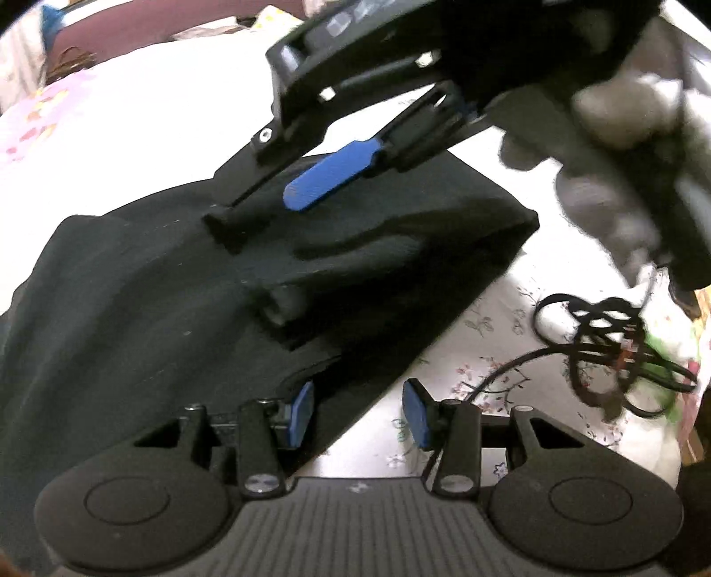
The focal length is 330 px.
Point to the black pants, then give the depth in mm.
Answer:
(133,311), 165 mm

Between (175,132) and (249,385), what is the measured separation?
1.109 ft

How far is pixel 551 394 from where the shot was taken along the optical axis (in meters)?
0.189

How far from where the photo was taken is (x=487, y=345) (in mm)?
203

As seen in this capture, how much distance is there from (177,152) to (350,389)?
0.303 meters

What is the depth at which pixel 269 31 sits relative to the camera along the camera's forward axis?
55.0cm

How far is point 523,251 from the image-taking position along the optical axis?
0.266 meters

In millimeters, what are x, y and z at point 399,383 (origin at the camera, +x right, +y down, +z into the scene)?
(24, 41, 179)

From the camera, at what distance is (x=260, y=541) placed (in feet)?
0.144

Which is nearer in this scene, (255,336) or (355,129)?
(255,336)

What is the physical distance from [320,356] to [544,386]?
5.76 inches

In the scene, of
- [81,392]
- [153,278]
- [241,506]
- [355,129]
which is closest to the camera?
[241,506]

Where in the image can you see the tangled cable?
(609, 337)

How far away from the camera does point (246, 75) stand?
0.426 meters

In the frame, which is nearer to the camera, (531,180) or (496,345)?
(496,345)

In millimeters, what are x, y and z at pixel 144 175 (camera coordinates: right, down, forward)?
(-208, -131, 265)

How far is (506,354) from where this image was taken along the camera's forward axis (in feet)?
0.661

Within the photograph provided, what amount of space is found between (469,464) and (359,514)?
0.029 m

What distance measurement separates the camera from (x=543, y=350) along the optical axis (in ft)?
0.682
